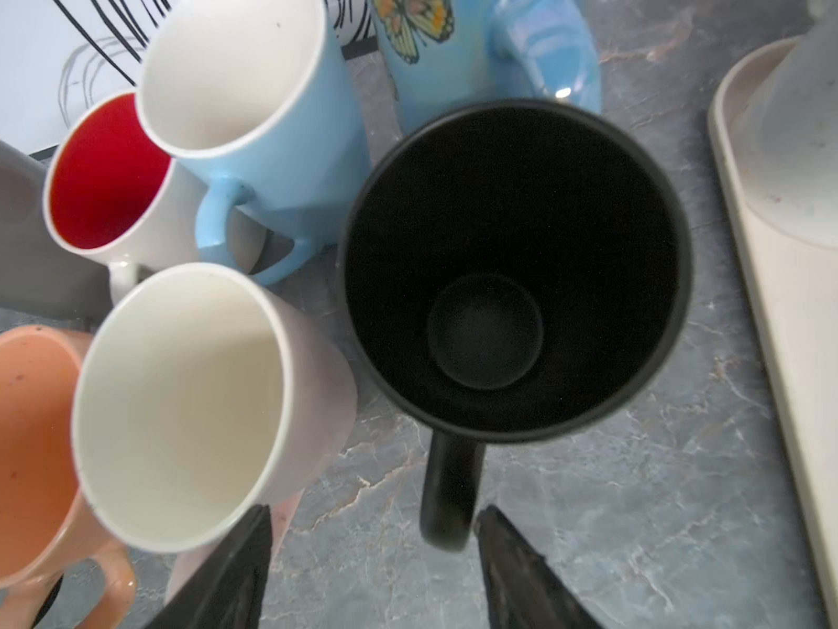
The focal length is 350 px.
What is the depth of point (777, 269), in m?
0.157
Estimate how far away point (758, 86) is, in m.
0.167
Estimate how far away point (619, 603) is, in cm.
15.0
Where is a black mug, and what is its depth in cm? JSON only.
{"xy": [456, 317], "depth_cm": 18.7}
